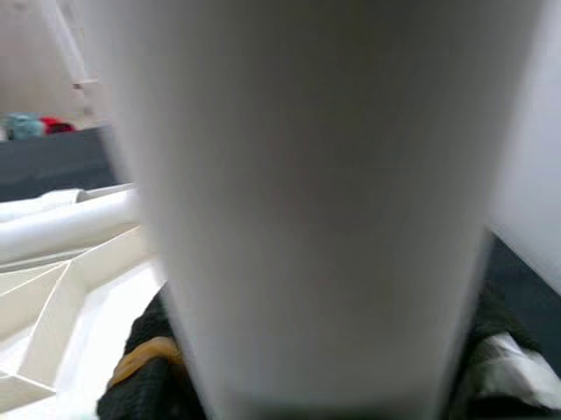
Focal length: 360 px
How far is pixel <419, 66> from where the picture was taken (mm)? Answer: 38
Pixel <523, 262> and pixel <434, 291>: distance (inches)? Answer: 11.9
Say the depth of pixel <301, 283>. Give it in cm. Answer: 5.0
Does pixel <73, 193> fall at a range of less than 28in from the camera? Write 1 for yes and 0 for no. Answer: 1
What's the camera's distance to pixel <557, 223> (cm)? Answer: 27.7
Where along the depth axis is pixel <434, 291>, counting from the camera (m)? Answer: 0.052
